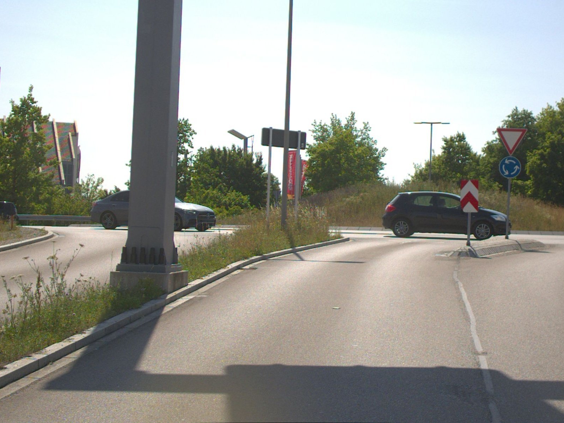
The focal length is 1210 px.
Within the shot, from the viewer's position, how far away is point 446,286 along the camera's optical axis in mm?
18656

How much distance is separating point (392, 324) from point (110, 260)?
11.4m

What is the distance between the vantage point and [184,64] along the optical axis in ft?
55.0

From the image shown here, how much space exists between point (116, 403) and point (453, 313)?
684 centimetres

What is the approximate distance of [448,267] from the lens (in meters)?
23.1

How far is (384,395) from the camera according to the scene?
896cm

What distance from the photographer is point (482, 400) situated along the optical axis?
884 centimetres

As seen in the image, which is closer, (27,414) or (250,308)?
(27,414)

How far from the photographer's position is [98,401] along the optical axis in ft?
28.5

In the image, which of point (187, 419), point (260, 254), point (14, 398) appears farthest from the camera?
point (260, 254)

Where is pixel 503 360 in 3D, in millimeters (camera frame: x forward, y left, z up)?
(10870, -1993, -1332)

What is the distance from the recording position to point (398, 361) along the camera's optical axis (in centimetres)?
1071

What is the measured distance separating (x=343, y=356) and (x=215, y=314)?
366 centimetres

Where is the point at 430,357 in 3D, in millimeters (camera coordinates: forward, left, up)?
(10988, -1349, -1317)

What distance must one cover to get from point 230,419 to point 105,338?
4.05m

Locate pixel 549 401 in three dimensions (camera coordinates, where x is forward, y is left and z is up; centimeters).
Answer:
(871, -193, -136)

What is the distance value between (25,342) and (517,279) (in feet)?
37.3

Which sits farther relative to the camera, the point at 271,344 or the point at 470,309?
the point at 470,309

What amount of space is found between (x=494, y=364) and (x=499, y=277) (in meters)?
9.75

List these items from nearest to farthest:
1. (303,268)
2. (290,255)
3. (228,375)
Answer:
1. (228,375)
2. (303,268)
3. (290,255)

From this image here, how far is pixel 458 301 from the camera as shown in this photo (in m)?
16.1

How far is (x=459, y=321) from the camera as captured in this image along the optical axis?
13855mm

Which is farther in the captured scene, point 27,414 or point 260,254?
point 260,254
